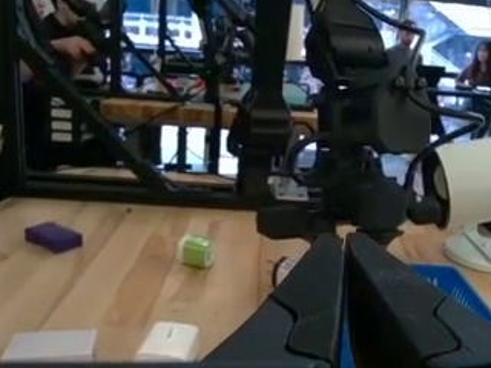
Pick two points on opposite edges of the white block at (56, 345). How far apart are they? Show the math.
Actual size ≈ 6.5 cm
Opposite edges: (8, 345), (94, 345)
Size in the image = 94 - 8 = 86 px
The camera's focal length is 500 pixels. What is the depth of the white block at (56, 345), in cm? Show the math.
Distance = focal length * actual size / size in the image = 500 * 6.5 / 86 = 37.8 cm
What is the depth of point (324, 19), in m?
0.500
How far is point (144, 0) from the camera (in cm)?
346.6
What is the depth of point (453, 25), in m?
4.005
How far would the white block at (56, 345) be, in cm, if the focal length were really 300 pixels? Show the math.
Distance = focal length * actual size / size in the image = 300 * 6.5 / 86 = 22.7 cm
